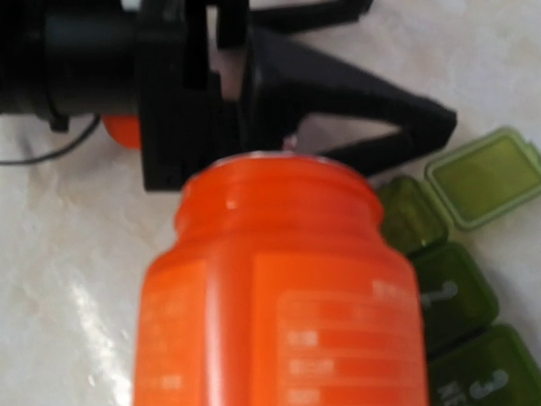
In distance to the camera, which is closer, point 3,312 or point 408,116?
point 408,116

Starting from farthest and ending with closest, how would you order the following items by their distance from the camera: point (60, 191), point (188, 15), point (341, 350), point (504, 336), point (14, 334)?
point (60, 191), point (14, 334), point (188, 15), point (504, 336), point (341, 350)

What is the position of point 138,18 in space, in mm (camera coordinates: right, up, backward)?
(-33, 47, -111)

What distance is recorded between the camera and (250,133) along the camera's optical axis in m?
0.11

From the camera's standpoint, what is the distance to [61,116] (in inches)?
6.24

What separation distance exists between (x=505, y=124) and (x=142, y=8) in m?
0.15

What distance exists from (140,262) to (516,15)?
0.701 ft

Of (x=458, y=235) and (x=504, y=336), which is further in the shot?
(x=458, y=235)

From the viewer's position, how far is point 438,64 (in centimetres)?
20.2

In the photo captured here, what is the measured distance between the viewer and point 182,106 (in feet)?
0.42

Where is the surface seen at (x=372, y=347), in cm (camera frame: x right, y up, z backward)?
(1.4, -2.0, -6.2)

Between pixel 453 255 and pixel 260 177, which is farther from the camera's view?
pixel 453 255

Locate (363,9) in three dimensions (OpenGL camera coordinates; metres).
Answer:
(0.046, 0.096, -0.219)

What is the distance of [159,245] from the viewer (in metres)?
0.19

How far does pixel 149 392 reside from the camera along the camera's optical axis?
0.212ft

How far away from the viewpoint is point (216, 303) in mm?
62

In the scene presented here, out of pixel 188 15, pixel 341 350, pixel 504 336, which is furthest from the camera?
pixel 188 15

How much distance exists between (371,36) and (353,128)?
0.185 ft

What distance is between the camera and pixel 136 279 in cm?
18.2

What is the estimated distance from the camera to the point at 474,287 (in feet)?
0.43

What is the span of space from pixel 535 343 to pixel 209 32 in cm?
21.1

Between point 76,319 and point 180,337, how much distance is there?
13.6cm

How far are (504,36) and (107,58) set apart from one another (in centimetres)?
18.0
